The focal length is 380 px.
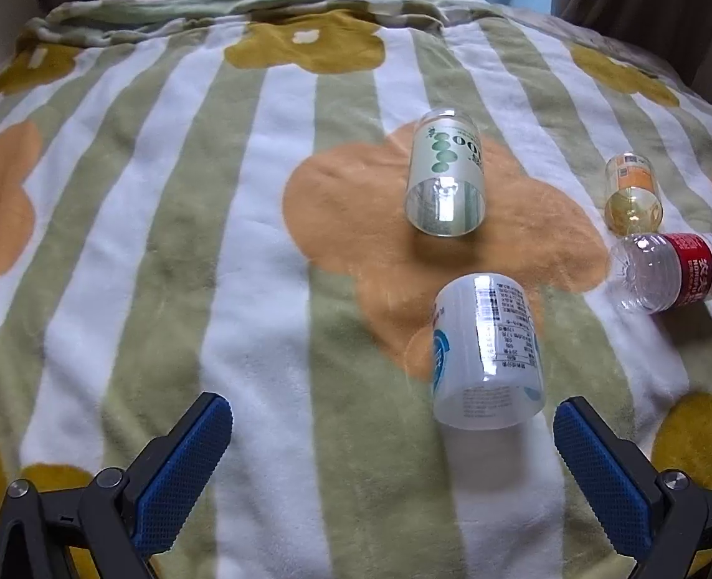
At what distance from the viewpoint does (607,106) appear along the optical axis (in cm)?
42.9

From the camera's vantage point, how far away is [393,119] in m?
0.39

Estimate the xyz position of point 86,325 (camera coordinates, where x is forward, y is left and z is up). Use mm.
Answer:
(229, 197, -25)

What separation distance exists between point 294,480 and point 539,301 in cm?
20.6

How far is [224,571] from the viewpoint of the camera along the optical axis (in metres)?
0.16

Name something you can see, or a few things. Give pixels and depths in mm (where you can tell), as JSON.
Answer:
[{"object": "white cup", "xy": [485, 349], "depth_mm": 177}, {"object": "green-labelled cup", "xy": [445, 181], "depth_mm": 259}, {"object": "clear red-labelled cut bottle", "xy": [672, 272]}, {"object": "small yellowish cup", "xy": [633, 194], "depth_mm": 278}, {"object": "striped flower blanket", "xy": [144, 255], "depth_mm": 273}]

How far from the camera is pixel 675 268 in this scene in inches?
8.21

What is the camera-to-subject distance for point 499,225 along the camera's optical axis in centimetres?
30.1

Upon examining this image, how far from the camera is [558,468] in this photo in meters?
0.18

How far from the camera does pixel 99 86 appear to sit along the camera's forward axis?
402 millimetres

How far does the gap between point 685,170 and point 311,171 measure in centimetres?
51.5

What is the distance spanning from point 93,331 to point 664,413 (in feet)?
1.37

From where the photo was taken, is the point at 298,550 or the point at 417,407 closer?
the point at 298,550

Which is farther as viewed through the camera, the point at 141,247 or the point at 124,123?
the point at 124,123

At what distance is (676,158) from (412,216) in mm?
450

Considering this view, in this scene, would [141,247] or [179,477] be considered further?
[141,247]

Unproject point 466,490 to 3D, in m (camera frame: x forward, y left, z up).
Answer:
(0.186, -0.059, -0.111)

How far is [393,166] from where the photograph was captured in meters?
0.34
